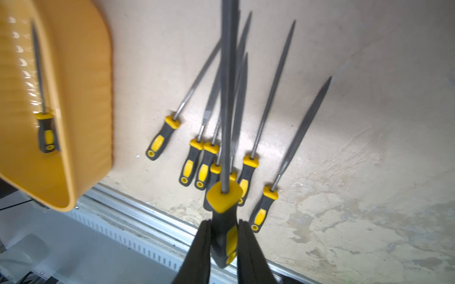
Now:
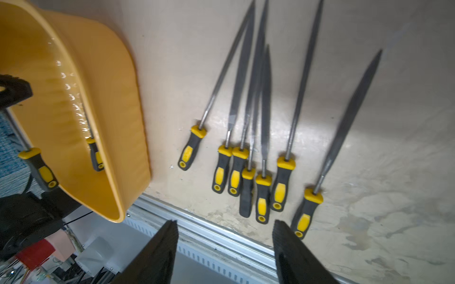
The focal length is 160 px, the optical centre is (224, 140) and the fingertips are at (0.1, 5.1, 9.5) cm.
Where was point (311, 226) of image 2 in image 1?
[266, 221]
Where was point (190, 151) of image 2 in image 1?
[160, 141]
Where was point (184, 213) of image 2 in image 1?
[144, 206]
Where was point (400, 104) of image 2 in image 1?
[340, 122]
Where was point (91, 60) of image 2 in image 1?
[63, 25]
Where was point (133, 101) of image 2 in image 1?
[104, 80]
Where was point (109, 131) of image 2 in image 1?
[72, 106]
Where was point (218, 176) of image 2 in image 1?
[186, 169]
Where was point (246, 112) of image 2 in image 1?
[221, 110]
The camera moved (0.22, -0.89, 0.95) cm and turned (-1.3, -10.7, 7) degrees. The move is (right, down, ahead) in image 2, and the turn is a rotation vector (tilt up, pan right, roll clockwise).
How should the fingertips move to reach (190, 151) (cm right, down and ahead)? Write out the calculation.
Match in image 1: (160, 141)
Lens distortion: small
With the camera's turn undone = (160, 141) rotated by (1.3, 10.7, -7) degrees = (193, 143)
Parallax in y = 143 - 151 = -8 px, too small to triangulate
Depth: about 18.5 cm
Right of the camera = (x - centre x) * depth / focal length = (190 - 224) * 18.5 / 160 = -3.9 cm
Down from the camera = (y - centre y) * depth / focal length = (151 - 140) * 18.5 / 160 = 1.3 cm
Offset = (right, down, depth) - fingertips = (-3.9, 1.3, 18.5) - (0.1, 5.1, 9.5) = (-4.0, -3.8, 9.0) cm
Between the fingers? no
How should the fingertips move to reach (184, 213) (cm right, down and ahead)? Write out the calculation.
Match in image 1: (144, 206)
Lens distortion: small
With the camera's turn undone = (144, 206) rotated by (1.3, 10.7, -7) degrees = (187, 204)
Parallax in y = 204 - 213 = -9 px, too small to triangulate
Depth: about 27.5 cm
Right of the camera: about -7.1 cm
Down from the camera: about 11.6 cm
Offset = (right, down, depth) - fingertips = (-7.1, 11.6, 27.5) - (0.1, 5.1, 9.5) = (-7.2, 6.5, 18.0) cm
Between the fingers? no
